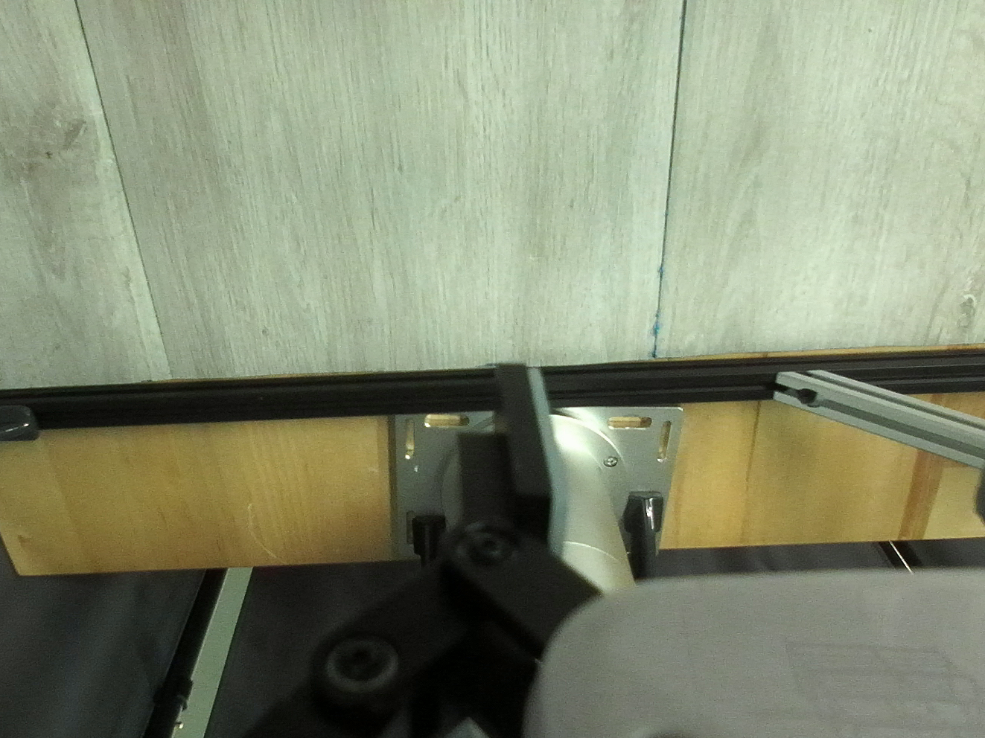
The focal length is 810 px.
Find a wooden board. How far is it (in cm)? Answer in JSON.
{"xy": [392, 156], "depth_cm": 44.5}
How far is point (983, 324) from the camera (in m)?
0.490
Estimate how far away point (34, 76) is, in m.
0.426
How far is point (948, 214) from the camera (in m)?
0.456
